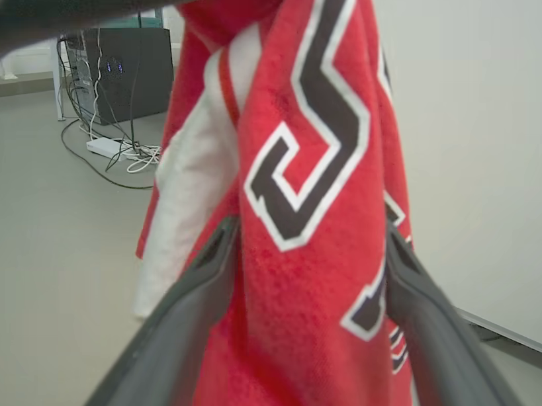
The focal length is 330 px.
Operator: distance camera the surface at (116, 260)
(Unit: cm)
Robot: About 88.3 centimetres.
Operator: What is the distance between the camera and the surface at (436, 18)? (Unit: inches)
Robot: The camera is 19.4 inches from the surface at (436, 18).
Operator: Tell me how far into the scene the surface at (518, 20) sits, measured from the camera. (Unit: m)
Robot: Estimated at 0.427 metres.
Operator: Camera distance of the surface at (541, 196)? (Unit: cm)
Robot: 48.5 centimetres.
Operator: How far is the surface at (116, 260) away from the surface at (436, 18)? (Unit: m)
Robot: Around 0.891 metres, point to point.
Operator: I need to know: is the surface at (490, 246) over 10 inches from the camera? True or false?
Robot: True.
